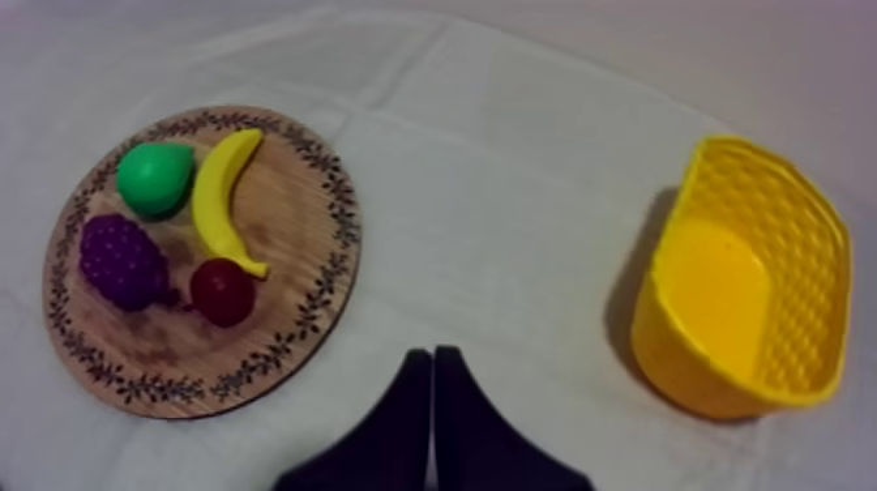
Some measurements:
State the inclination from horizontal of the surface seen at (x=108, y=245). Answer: 6°.
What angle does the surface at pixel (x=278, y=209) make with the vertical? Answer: 85°.
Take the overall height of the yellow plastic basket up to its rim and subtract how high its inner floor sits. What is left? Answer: 3.9 in.
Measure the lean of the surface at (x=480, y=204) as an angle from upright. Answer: 90°.
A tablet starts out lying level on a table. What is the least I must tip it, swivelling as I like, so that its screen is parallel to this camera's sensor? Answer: 29°.
